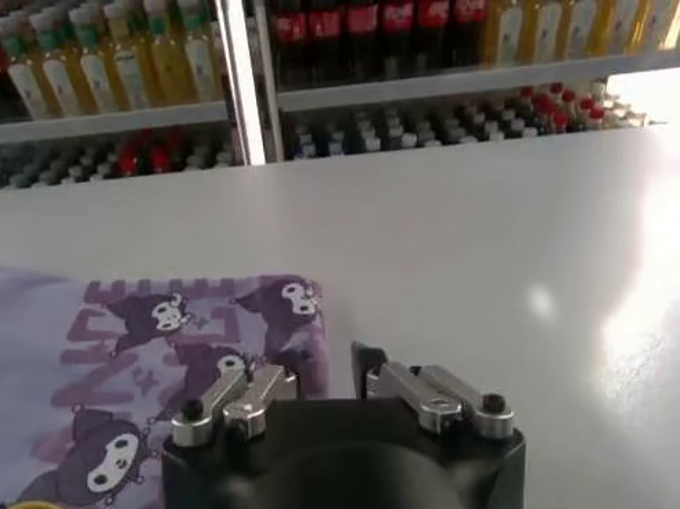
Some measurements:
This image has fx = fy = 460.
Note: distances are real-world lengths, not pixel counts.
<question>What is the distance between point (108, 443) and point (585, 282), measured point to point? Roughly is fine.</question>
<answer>Approximately 29 cm.</answer>
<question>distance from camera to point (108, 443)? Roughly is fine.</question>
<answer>Approximately 21 cm.</answer>
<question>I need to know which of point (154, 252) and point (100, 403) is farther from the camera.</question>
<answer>Point (154, 252).</answer>
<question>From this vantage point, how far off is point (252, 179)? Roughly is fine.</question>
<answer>Approximately 45 cm.</answer>
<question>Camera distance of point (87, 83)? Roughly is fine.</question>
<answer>Approximately 93 cm.</answer>
